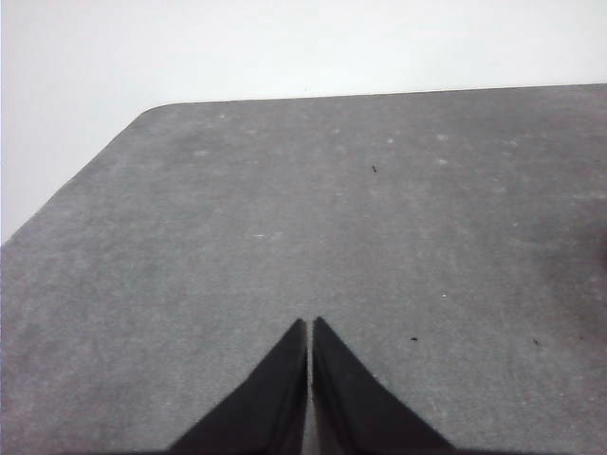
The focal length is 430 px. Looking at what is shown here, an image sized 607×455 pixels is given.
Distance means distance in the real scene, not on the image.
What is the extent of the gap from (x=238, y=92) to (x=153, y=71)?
0.435 ft

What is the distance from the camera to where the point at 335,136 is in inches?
21.87

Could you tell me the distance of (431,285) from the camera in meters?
0.308

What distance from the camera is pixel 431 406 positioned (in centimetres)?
23.0

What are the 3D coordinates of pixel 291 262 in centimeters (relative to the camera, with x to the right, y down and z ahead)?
(-1.5, 2.7, 34.0)

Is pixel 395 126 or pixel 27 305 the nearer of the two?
pixel 27 305

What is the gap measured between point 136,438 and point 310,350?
0.118 meters

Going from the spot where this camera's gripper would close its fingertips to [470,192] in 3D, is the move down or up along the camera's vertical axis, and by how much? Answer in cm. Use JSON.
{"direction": "up", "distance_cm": 6.4}

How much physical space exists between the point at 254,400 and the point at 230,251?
0.280 m

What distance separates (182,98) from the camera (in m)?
0.692

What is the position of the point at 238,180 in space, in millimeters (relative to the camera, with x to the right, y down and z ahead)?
(-77, -51, 462)

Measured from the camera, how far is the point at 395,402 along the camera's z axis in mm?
79

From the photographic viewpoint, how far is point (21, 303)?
1.026 feet

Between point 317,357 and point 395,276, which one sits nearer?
point 317,357

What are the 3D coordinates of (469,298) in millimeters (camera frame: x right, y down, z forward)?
(108, 48, 296)

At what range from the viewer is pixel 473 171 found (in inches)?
17.85

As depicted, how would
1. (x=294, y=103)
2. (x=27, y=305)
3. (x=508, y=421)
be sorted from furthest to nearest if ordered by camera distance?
(x=294, y=103)
(x=27, y=305)
(x=508, y=421)

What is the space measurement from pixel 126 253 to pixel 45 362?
11.2cm

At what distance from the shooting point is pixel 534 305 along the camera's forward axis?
287 millimetres

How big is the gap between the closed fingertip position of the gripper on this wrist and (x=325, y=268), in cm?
20.8

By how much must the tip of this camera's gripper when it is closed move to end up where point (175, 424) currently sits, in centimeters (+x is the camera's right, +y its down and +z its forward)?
(-7.2, 7.4, 10.6)

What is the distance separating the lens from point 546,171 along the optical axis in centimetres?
44.6

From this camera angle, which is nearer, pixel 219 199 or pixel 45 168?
pixel 219 199

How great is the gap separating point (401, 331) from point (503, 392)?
2.58 inches

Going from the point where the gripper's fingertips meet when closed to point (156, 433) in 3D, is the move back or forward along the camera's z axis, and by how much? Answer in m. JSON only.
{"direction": "forward", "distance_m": 0.101}

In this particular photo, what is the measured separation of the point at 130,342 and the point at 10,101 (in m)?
0.619

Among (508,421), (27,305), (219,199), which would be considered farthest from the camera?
(219,199)
